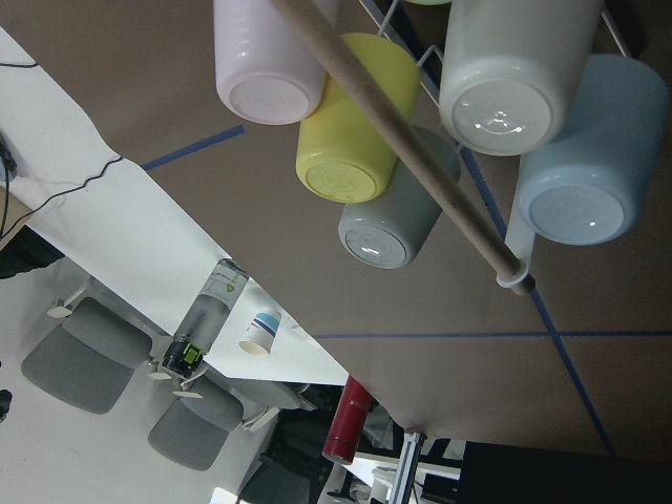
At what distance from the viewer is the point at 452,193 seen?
24.9 cm

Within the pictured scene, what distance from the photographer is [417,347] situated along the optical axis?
2.482 feet

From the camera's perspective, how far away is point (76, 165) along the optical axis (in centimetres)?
87.7

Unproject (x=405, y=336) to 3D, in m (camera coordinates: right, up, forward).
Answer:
(0.105, -0.124, 0.743)

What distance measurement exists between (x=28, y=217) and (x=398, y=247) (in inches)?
40.30

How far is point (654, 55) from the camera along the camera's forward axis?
0.33 m

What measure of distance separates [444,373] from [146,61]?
616 millimetres

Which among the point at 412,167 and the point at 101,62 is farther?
the point at 101,62

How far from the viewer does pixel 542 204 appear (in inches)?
9.80

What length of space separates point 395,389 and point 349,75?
0.78m

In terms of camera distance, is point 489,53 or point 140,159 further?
point 140,159

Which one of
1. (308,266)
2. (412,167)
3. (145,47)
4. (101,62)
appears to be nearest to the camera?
(412,167)

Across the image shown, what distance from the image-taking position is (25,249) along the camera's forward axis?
1248mm

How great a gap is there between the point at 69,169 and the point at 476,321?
0.76 metres

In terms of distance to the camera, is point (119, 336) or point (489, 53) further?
point (119, 336)

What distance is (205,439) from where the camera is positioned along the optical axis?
2698 millimetres

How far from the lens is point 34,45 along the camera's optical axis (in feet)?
1.70

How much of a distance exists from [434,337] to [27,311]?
2186 millimetres

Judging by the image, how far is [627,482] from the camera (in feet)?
2.68

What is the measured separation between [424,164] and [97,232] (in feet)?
3.26

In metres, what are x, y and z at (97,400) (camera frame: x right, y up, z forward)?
(-1.111, -0.677, 2.264)

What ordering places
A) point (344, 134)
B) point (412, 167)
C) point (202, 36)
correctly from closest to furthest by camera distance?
point (412, 167) → point (344, 134) → point (202, 36)

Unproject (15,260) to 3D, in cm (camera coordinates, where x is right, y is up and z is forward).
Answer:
(-84.4, -1.6, 127.9)
